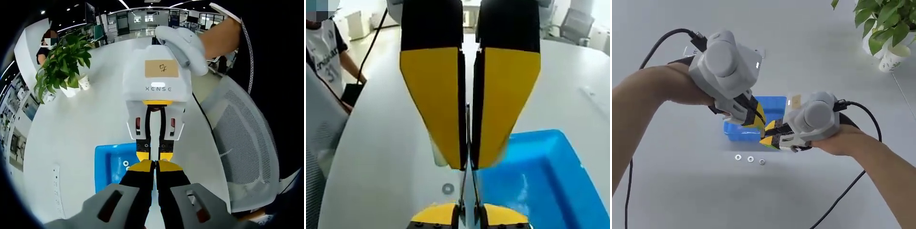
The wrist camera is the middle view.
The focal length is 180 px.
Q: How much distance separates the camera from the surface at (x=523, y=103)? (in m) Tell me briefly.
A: 0.061m from the camera.
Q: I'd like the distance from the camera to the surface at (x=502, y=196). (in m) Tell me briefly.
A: 0.200m, roughly.
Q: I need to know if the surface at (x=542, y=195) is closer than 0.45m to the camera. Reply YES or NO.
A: YES
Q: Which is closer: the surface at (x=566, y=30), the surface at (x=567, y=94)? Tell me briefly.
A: The surface at (x=567, y=94), by the look of it.
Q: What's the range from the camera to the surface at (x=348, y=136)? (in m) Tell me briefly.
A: About 0.279m from the camera.
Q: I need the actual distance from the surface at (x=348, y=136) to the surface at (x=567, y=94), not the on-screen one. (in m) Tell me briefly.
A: Straight line: 0.490m.
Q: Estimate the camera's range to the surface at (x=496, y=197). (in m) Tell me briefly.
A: Maybe 0.199m.
